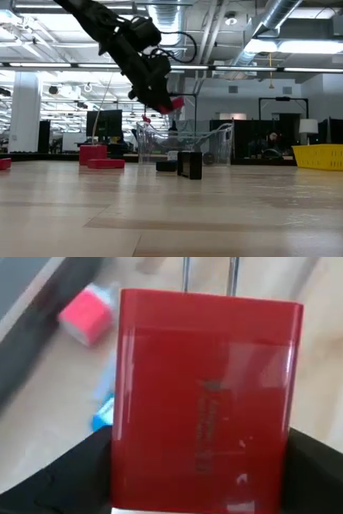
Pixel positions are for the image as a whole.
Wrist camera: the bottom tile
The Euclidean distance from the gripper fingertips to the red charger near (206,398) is 30 millimetres.
